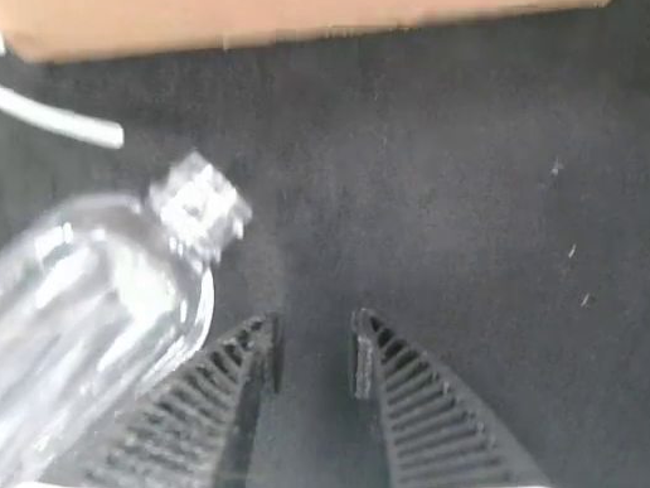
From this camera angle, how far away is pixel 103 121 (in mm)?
158

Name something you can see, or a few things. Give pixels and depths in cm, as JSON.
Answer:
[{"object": "lone bottle", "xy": [61, 313], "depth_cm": 14.7}]

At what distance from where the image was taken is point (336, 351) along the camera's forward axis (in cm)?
15.4

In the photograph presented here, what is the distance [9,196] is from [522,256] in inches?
5.50

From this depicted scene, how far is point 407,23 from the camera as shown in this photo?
16.2 centimetres

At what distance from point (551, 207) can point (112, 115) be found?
0.405 ft

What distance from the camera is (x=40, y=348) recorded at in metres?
0.146

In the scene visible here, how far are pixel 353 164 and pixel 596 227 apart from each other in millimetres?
69

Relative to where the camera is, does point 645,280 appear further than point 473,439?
Yes

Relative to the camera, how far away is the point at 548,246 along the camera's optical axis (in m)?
0.157

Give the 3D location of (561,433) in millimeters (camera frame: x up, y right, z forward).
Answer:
(-50, 62, 151)

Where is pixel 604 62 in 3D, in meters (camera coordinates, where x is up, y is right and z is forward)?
(0.051, 0.079, 0.162)

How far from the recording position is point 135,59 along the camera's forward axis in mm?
160

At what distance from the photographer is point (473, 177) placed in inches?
6.24

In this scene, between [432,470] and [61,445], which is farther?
[61,445]

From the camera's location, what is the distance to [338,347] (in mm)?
154

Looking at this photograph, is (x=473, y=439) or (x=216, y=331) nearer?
(x=473, y=439)

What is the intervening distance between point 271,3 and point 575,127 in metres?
0.089
